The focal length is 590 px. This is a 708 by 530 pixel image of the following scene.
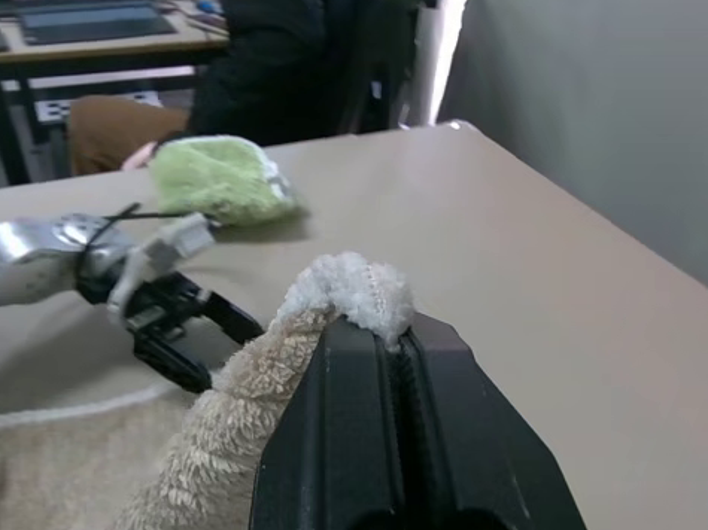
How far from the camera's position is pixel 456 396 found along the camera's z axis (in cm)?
7.2

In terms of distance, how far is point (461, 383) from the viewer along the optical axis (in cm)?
7.4

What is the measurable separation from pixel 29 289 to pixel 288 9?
0.648 m

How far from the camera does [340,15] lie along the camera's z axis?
94.6cm

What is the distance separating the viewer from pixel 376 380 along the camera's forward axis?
7.3cm

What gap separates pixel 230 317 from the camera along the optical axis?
449 millimetres

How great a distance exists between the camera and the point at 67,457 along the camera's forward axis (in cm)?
37.5

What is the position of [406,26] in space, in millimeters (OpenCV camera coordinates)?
(81, -376, 931)

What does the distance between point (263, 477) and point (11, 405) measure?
16.42 inches

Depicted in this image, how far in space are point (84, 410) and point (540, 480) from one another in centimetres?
40.9

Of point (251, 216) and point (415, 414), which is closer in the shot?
point (415, 414)

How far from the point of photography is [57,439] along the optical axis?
1.261ft

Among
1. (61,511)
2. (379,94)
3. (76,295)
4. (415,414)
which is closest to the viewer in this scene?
(415,414)

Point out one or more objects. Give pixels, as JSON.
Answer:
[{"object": "person", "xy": [282, 15]}]

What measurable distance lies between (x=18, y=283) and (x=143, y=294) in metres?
0.090

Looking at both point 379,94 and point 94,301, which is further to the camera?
point 379,94

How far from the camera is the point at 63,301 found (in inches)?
19.20

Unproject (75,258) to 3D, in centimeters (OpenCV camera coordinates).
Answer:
(-20.9, -0.5, 42.7)
